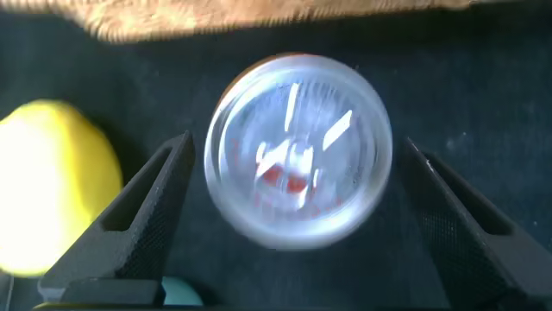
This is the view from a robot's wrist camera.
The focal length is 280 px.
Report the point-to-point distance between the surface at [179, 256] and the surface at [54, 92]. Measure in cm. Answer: 12.7
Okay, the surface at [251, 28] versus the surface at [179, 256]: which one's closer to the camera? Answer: surface at [251, 28]
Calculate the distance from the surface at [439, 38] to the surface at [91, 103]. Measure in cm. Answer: 20.8
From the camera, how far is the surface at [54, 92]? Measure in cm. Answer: 16.3
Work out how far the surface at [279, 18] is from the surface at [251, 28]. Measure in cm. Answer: 1.7
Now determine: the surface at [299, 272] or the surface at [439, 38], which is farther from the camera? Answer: surface at [299, 272]
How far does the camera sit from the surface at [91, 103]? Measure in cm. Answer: 16.6
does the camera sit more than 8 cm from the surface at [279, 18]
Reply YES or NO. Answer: YES
